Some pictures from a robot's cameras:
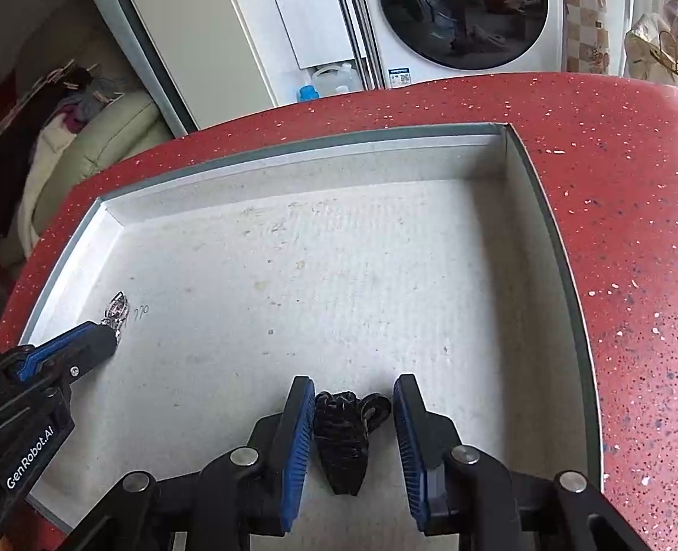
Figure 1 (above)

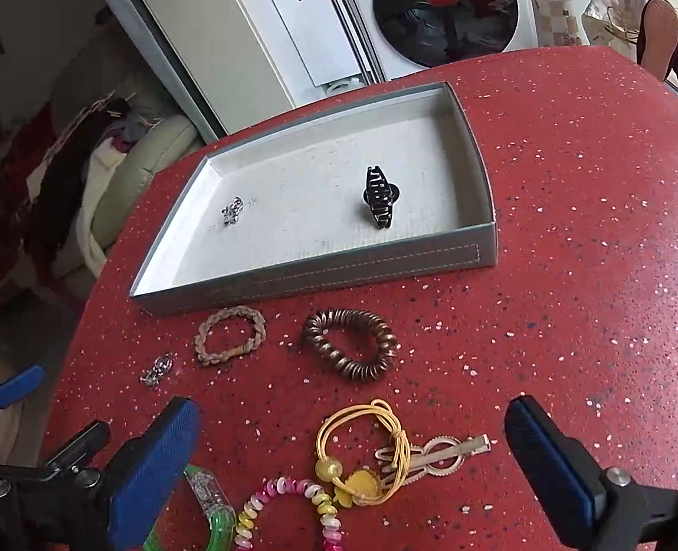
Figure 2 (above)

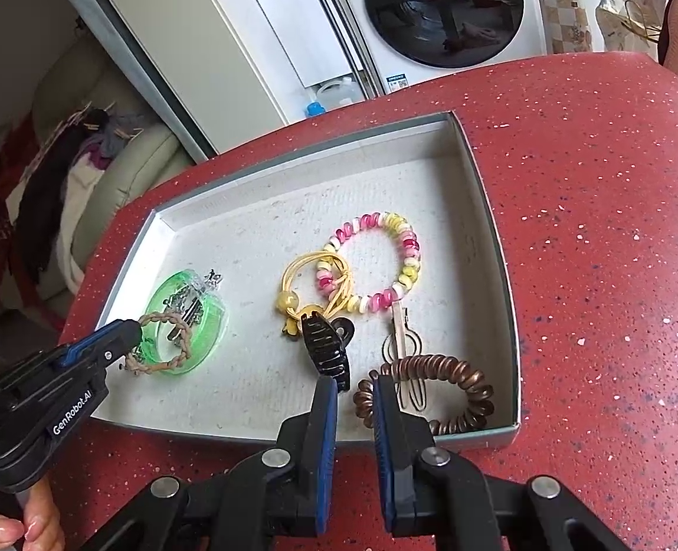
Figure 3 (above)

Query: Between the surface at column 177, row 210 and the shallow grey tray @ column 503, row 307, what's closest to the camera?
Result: shallow grey tray @ column 503, row 307
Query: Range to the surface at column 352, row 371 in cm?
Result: 17.8
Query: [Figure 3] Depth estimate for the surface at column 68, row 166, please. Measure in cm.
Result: 89.9
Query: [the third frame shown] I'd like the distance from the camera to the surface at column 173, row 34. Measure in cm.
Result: 73.8
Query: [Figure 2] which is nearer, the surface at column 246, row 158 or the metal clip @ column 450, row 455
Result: metal clip @ column 450, row 455
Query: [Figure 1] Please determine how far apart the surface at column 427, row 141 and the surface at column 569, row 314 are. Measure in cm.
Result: 11.5
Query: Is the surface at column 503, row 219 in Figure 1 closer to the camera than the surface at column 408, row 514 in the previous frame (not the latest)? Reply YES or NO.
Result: NO.
